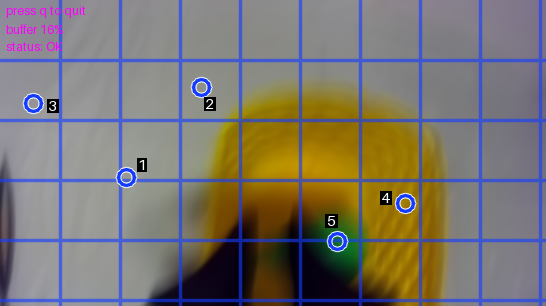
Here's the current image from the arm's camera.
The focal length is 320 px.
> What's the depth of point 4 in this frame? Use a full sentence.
Looking through the camera, point 4 is about 26.6 cm away.
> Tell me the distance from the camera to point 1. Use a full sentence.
The camera is separated from point 1 by 28.2 cm.
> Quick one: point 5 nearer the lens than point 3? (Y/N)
Y
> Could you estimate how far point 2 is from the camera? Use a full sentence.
The estimated depth of point 2 from the camera is 32.3 cm.
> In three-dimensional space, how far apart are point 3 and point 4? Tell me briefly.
Straight-line distance, point 3 to point 4: 41.4 cm.
